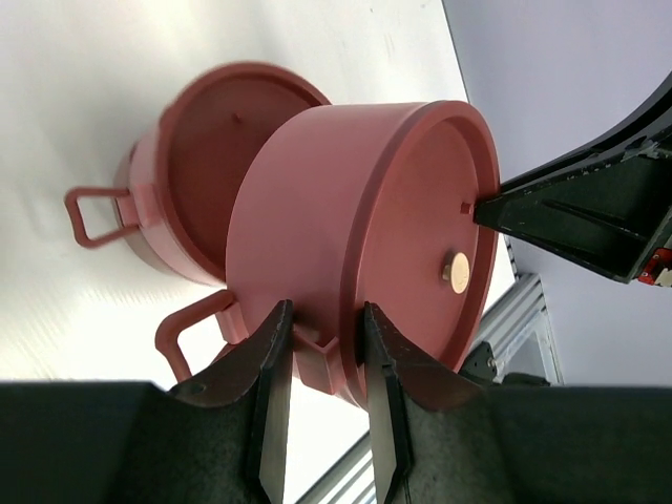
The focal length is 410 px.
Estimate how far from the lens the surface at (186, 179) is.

23.3 centimetres or so.

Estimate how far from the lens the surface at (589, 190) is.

20.2 centimetres or so.

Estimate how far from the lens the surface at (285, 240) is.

15.0 centimetres or so.

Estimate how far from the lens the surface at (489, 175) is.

22.2 centimetres or so.

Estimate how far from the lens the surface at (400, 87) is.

56.2 centimetres or so.

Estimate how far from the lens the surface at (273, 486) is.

8.2 centimetres or so.

